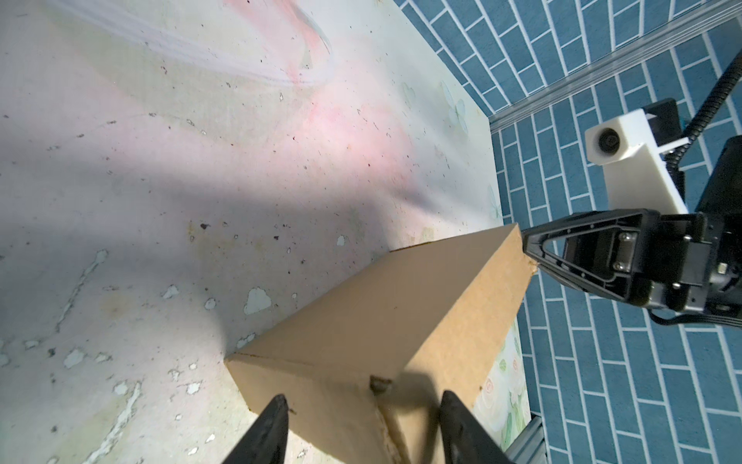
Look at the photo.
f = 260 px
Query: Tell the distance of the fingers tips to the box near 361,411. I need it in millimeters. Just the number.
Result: 11
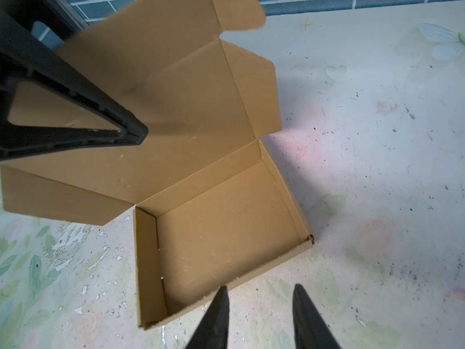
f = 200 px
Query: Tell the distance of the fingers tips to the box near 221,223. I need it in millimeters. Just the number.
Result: 187
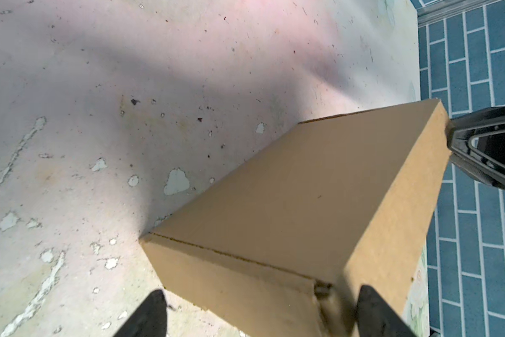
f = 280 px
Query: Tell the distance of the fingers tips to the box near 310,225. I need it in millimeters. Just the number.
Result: 40
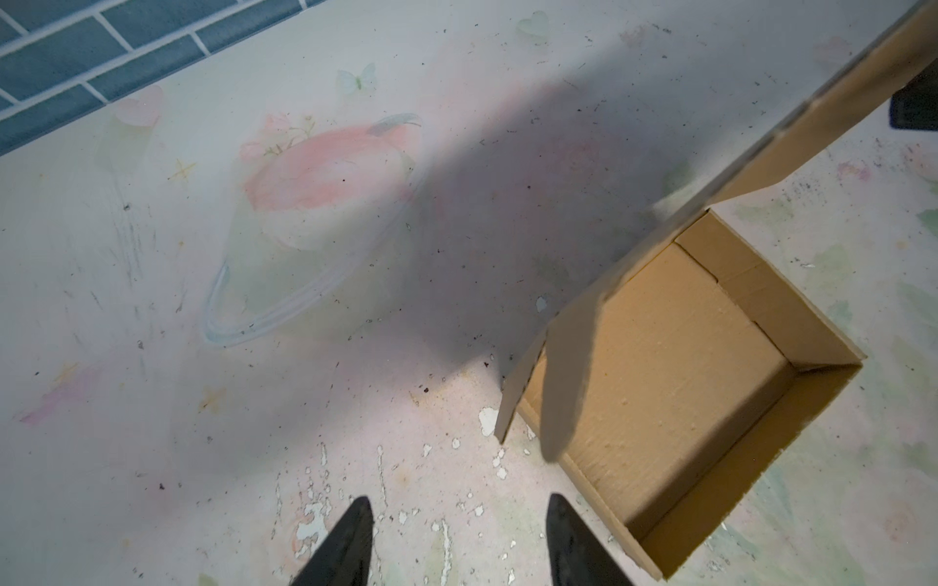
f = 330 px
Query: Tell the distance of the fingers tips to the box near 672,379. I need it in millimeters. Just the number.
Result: 243
